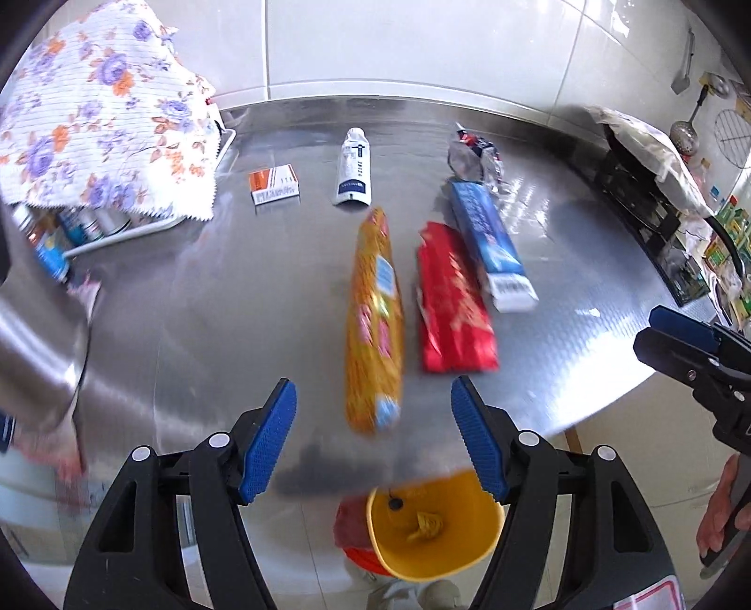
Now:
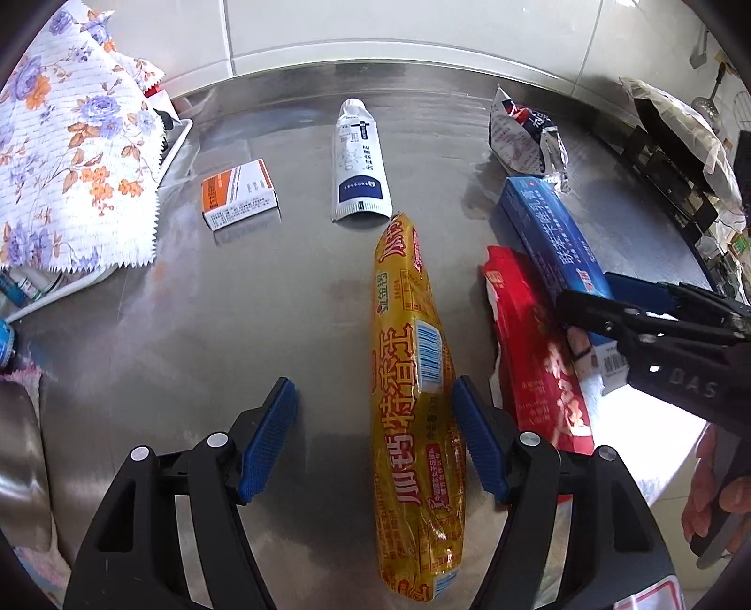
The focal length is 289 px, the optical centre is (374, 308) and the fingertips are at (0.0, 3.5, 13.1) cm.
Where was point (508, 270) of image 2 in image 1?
[438, 234]
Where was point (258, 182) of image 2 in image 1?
[288, 178]
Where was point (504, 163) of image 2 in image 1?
[457, 176]
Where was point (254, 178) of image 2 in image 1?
[285, 175]
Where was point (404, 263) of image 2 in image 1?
[375, 231]
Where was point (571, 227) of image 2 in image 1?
[493, 214]
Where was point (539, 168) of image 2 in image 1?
[479, 177]
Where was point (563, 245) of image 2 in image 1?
[480, 221]
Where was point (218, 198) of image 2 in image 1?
[262, 184]
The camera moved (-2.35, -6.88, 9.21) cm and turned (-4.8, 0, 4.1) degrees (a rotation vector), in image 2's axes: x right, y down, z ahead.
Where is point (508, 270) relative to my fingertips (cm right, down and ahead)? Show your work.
Same point in image 1: (438, 234)
Lens distortion: too large to triangulate
Depth ≈ 14.8 cm
Right of the camera ≈ 7.5 cm
Down from the camera ≈ -2.1 cm
From the fingertips = (right, down, depth) - fingertips = (7.5, -2.1, 14.8) - (0.0, 3.5, 13.1) = (7.5, -5.6, 1.7) cm
Between the fingers? no
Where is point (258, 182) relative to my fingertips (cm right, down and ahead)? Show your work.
Same point in image 1: (288, 178)
Lens distortion: too large to triangulate
Depth ≈ 17.1 cm
Right of the camera ≈ -7.8 cm
Down from the camera ≈ -8.5 cm
From the fingertips = (right, down, depth) - fingertips = (-7.8, -8.5, 17.1) - (0.0, 3.5, 13.1) = (-7.8, -12.0, 4.0) cm
Between the fingers? no
